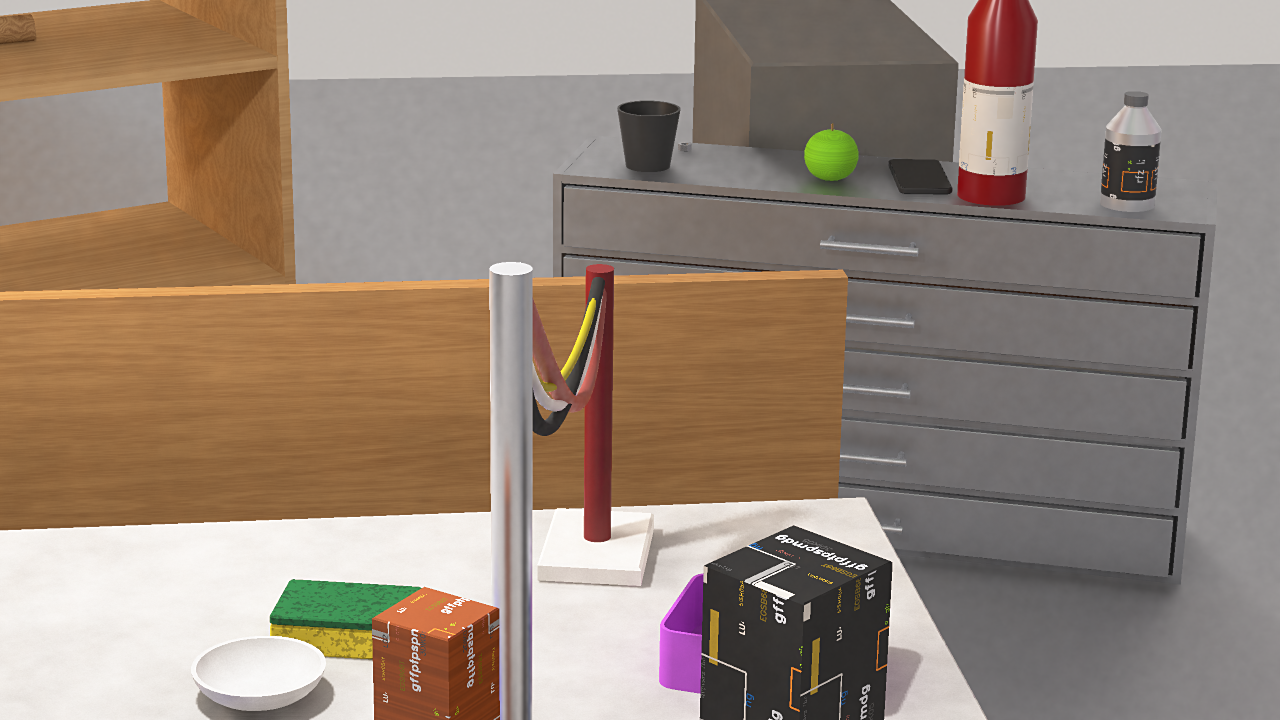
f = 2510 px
quick q: the sponge at pixel (334, 614) farther from cam than the surface at (922, 475)?
A. No
B. Yes
A
Need the farther of the surface at (1237, 713) and the bowl at pixel (258, 672) from the camera.
A. the bowl at pixel (258, 672)
B. the surface at (1237, 713)
B
Looking at this photo, what's the depth of the surface at (38, 151)?
A. 5.24 m
B. 2.71 m
C. 10.14 m
D. 1.40 m
A
